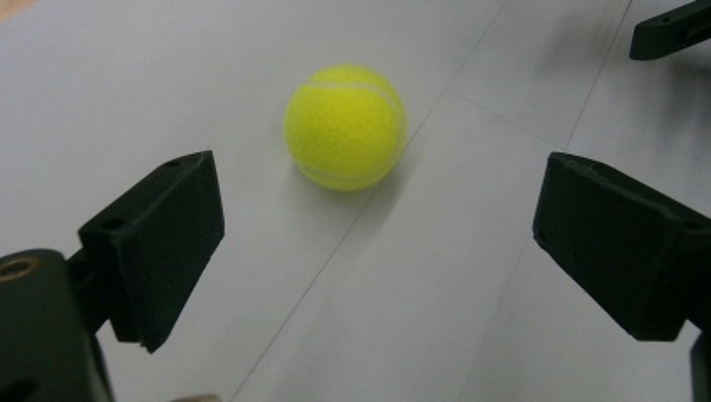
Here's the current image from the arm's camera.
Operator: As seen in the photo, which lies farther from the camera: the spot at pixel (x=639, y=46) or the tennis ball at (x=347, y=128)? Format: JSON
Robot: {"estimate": "spot at pixel (x=639, y=46)"}
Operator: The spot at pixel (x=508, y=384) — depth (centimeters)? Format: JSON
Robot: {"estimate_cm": 17.9}
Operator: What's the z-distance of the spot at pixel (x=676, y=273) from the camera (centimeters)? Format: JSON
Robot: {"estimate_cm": 6.3}
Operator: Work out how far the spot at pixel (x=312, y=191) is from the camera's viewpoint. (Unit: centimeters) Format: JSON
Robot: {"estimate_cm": 22.0}
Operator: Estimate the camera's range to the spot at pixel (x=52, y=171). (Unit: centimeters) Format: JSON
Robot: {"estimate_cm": 21.2}
